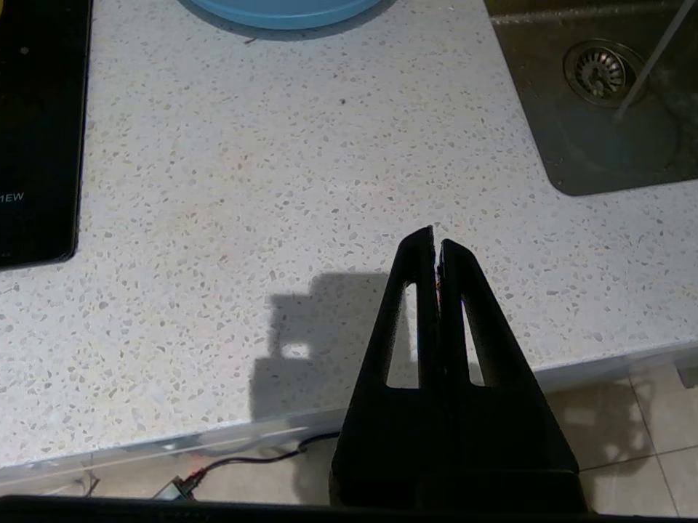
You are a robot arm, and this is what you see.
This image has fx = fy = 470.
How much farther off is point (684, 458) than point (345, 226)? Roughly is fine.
670 millimetres
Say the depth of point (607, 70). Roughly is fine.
599 millimetres
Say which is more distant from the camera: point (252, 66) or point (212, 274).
point (252, 66)
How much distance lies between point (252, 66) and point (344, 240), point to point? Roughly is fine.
140 millimetres
